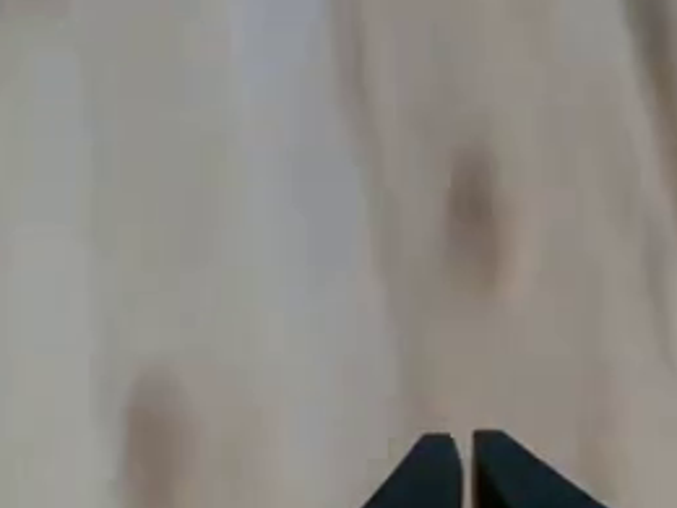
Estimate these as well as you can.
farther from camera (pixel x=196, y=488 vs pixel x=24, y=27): Pixel x=24, y=27.
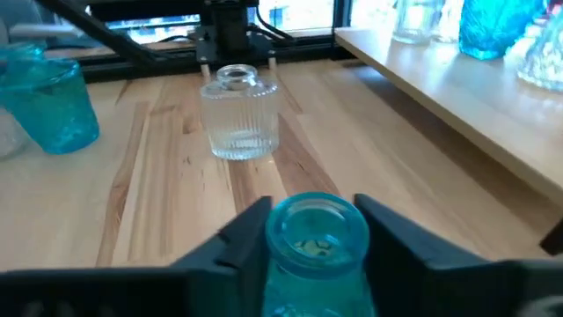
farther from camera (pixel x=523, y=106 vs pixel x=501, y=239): Pixel x=523, y=106.
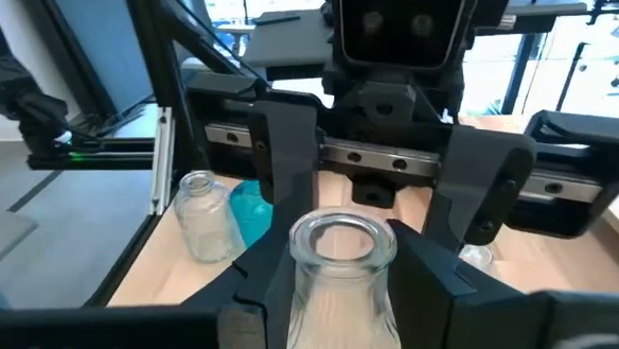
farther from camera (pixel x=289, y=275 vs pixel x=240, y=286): Pixel x=289, y=275.
